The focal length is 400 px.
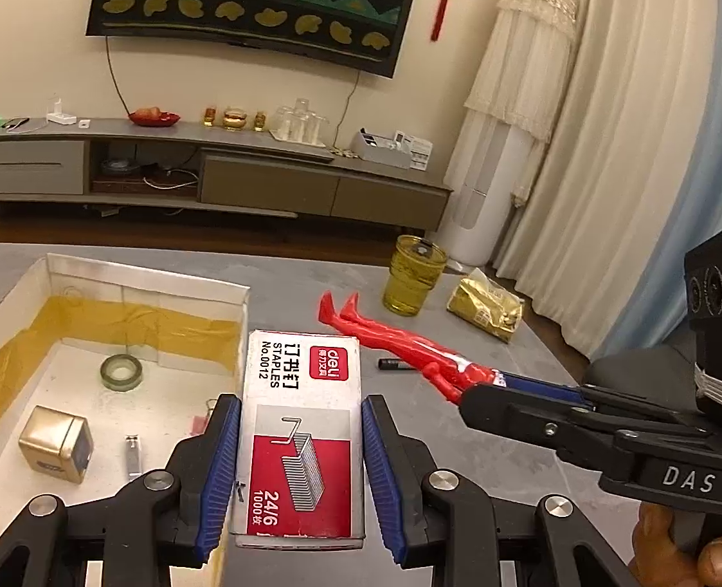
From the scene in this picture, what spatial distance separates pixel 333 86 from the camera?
1759 millimetres

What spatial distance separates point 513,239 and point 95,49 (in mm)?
2298

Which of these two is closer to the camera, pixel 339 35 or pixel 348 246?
pixel 339 35

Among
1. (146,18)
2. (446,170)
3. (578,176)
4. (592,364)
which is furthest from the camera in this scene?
(446,170)

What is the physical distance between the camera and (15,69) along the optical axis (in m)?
1.064

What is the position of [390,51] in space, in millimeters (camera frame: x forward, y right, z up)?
(1642, 182, 1154)

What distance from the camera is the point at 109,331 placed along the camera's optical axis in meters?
0.363

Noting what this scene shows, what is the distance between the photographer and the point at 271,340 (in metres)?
0.129

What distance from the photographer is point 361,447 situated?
11.3cm

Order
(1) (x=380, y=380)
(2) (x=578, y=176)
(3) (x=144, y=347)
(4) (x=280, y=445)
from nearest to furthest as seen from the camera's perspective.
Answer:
(4) (x=280, y=445) → (3) (x=144, y=347) → (1) (x=380, y=380) → (2) (x=578, y=176)

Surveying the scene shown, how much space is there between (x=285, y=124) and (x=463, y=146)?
0.901 m

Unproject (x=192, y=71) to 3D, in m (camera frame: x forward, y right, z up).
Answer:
(1.476, -0.726, 1.024)

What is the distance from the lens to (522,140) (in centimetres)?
176.3

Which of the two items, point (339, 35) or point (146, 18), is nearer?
point (146, 18)

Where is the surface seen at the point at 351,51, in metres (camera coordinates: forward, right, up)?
(1.590, -0.003, 1.116)

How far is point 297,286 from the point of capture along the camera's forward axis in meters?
0.632

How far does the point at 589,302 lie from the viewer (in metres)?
1.671

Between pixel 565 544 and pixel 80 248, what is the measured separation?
27.78 inches

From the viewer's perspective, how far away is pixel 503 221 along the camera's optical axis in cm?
203.0

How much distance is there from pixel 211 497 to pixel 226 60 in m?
1.897

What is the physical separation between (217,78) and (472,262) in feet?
5.259

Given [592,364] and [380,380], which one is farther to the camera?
[592,364]

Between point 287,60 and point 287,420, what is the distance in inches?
74.76
